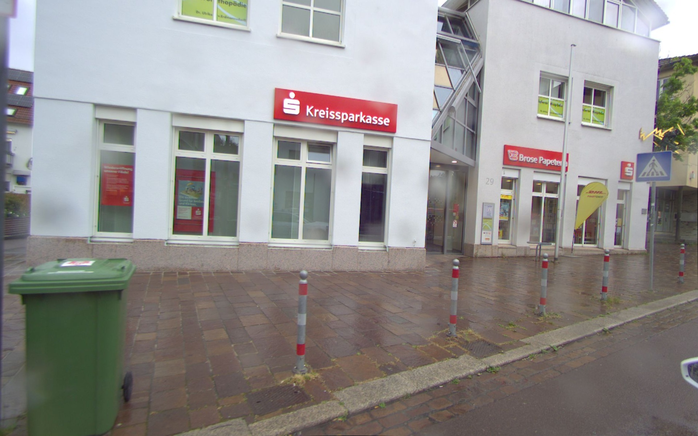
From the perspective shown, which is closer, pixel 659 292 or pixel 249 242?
pixel 249 242

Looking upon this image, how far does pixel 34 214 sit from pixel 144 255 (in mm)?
2095

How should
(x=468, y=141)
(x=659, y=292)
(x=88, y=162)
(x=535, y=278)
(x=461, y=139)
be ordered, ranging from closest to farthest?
(x=535, y=278)
(x=88, y=162)
(x=659, y=292)
(x=461, y=139)
(x=468, y=141)

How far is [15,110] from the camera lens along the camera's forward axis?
3236 centimetres

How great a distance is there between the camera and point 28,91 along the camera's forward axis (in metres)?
6.88

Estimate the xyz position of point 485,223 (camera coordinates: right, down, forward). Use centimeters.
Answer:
(460, 10, 1232)

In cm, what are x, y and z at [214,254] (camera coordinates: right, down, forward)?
(-299, 70, 778)

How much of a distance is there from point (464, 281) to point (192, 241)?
29.4 ft

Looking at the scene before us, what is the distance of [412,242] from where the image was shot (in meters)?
8.92

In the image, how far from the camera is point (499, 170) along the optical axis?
41.3 ft

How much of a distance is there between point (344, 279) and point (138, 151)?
513 cm

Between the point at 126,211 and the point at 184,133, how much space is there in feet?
6.70

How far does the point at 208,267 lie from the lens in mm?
7742

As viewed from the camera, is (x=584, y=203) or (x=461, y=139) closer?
(x=461, y=139)

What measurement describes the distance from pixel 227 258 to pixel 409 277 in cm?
432

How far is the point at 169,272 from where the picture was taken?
7.51 meters

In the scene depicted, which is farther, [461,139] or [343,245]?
[461,139]

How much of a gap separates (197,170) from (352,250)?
3.95 m

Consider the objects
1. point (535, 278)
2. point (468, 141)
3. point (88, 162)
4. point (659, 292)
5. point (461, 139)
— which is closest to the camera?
point (535, 278)

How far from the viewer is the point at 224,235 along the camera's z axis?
8057 millimetres

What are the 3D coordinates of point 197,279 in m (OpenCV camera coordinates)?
(-3.28, 1.20, 7.63)

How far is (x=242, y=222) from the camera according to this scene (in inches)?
312

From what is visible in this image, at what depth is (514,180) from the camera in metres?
12.9
